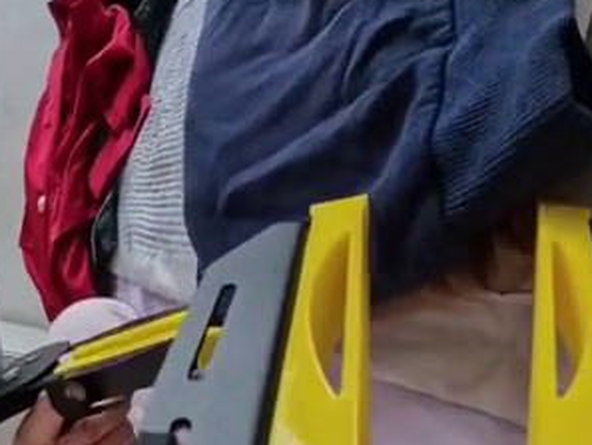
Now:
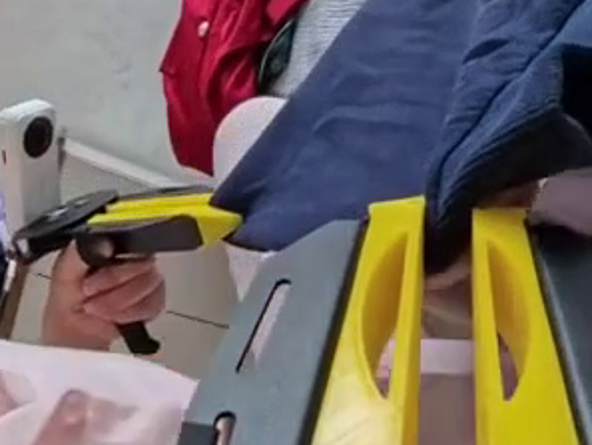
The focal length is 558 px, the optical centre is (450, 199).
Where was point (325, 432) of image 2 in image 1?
moved
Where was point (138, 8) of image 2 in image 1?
[8, 164]
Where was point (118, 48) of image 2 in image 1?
out of view
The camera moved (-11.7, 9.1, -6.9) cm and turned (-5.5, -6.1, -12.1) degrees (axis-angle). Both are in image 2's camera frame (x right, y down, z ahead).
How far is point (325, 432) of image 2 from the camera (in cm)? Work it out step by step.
Same point in image 1: it moved, so can't triangulate
Depth ≈ 7.0 cm
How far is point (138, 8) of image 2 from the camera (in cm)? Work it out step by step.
Same point in image 1: (8, 164)
Lens distortion: too large to triangulate
Depth ≈ 143.4 cm
